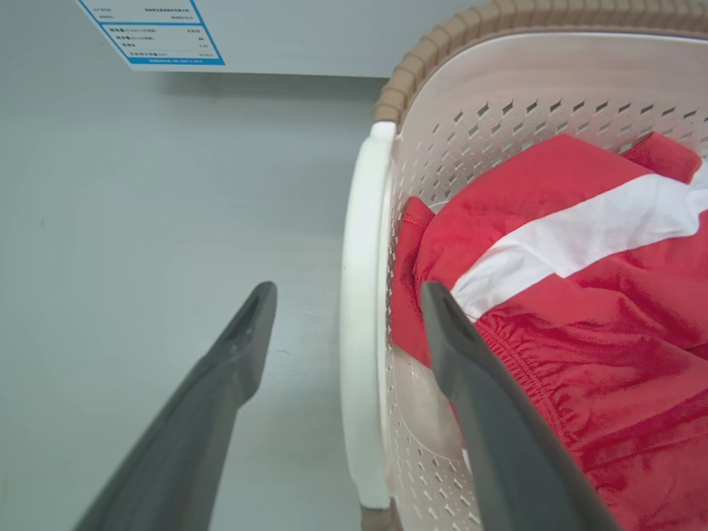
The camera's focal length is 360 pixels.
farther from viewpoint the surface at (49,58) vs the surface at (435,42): The surface at (49,58).
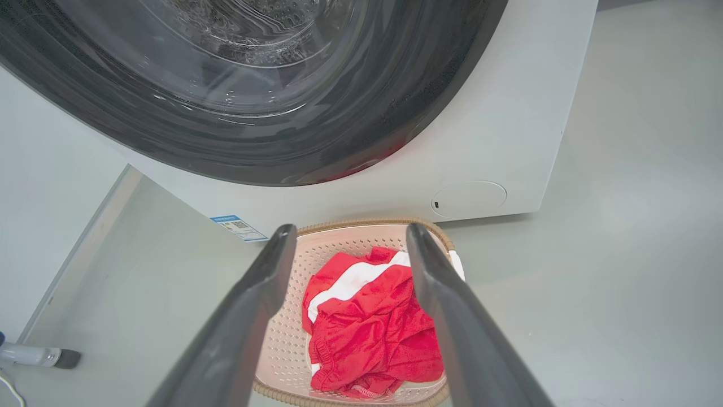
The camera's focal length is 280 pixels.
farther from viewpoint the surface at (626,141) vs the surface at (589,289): The surface at (626,141).
